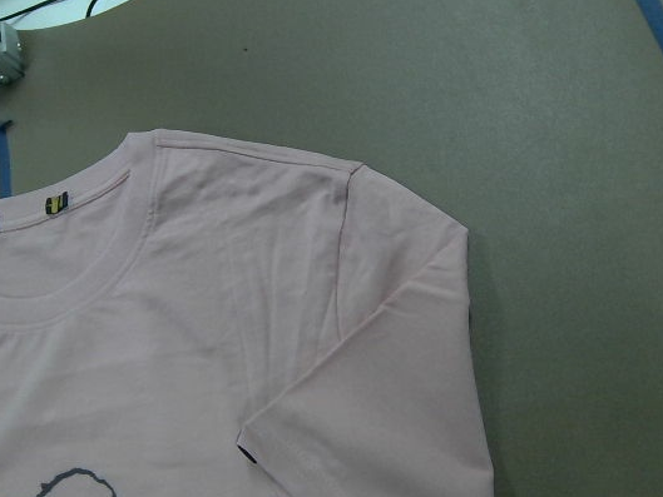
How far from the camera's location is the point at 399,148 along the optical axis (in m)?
0.317

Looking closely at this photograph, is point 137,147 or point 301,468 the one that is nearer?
point 301,468

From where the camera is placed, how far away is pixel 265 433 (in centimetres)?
28.7

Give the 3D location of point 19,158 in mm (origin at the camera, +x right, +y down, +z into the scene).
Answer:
(-212, -61, 392)

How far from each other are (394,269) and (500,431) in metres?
0.092

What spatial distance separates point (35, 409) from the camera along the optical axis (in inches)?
13.21

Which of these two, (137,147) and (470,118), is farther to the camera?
(137,147)

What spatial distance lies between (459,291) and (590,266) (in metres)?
0.062

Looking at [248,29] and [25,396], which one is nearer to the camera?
[25,396]

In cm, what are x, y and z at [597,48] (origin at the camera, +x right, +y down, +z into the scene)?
(13.7, -10.4, 29.9)

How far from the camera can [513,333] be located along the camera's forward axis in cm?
27.5

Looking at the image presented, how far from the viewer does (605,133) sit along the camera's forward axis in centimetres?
28.7

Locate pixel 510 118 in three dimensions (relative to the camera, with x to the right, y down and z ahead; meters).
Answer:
(0.093, -0.068, 0.303)

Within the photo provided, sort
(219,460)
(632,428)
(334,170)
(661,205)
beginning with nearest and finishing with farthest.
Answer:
(632,428)
(661,205)
(219,460)
(334,170)

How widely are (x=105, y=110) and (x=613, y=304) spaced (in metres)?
0.324

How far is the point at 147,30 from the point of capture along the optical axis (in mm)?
391

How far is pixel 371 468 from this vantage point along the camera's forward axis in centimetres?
27.3

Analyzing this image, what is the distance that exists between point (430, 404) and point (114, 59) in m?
0.304

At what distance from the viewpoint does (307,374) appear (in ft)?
0.955

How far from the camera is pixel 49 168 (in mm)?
383

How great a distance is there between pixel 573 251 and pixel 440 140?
89 millimetres

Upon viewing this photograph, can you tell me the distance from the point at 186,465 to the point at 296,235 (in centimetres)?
13.3

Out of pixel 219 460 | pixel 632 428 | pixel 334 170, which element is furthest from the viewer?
pixel 334 170
